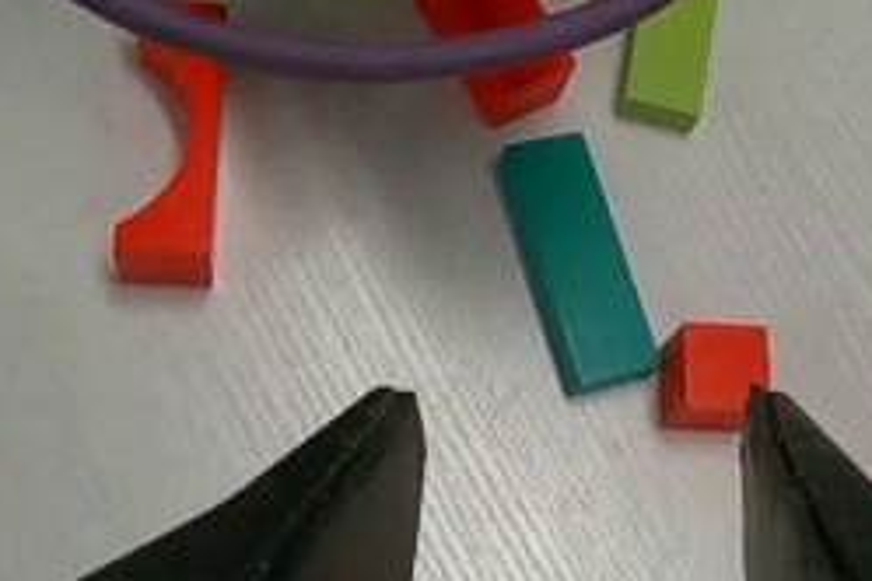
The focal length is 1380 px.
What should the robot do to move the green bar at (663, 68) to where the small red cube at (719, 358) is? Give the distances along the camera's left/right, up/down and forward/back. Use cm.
1.5 right / 8.7 down / 4.3 back
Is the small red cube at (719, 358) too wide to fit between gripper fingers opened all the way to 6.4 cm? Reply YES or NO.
NO
